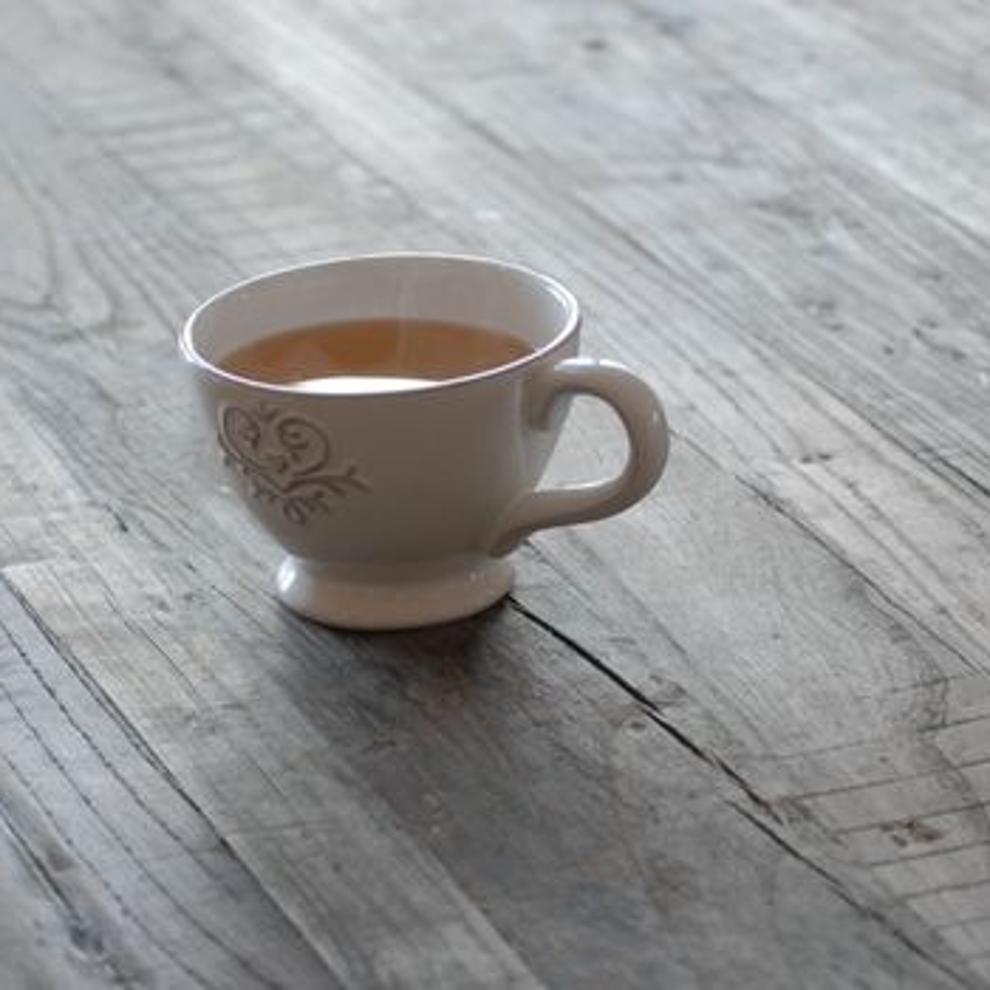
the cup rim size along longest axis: 108 millimeters.
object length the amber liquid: 85 millimeters.
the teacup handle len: 60 millimeters.
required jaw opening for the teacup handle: 38 millimeters.
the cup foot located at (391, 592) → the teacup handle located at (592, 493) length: 62 millimeters.
